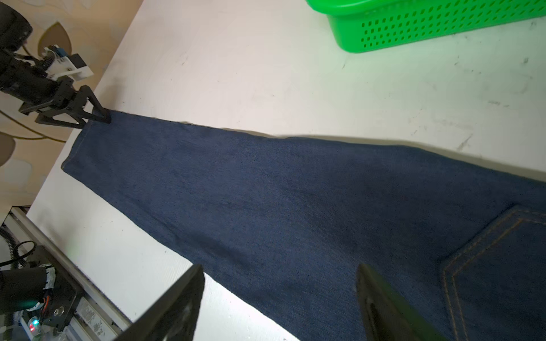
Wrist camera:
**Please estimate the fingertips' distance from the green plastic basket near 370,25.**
262 mm

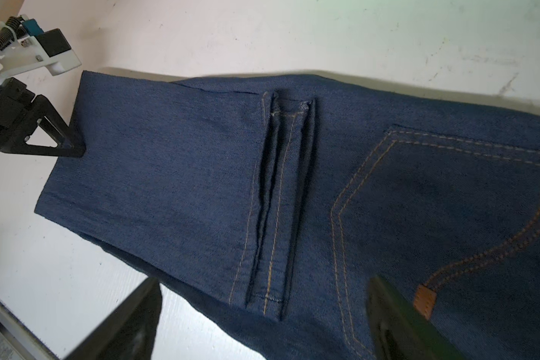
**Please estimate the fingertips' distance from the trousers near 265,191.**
125 mm

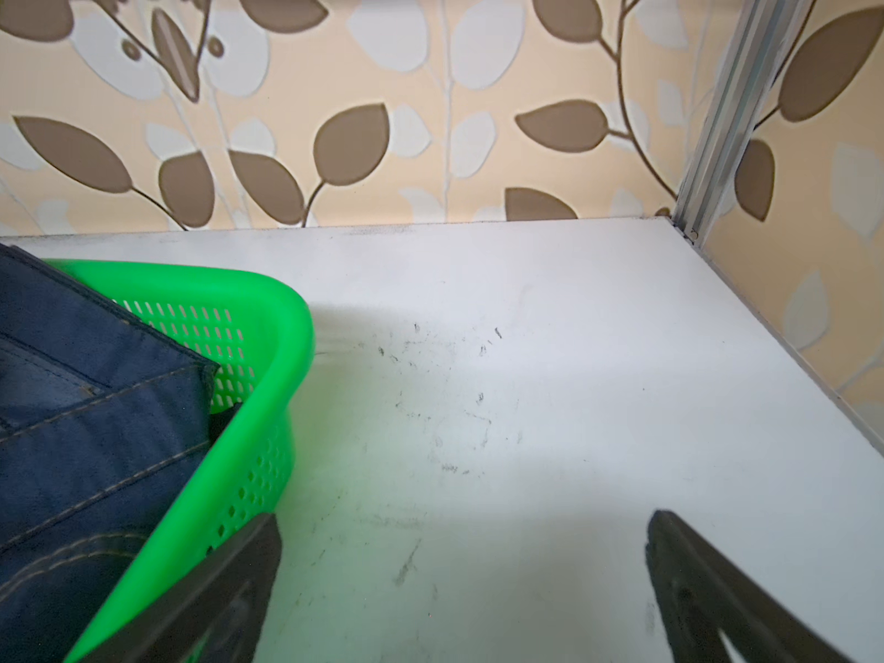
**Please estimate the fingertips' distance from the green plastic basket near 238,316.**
177 mm

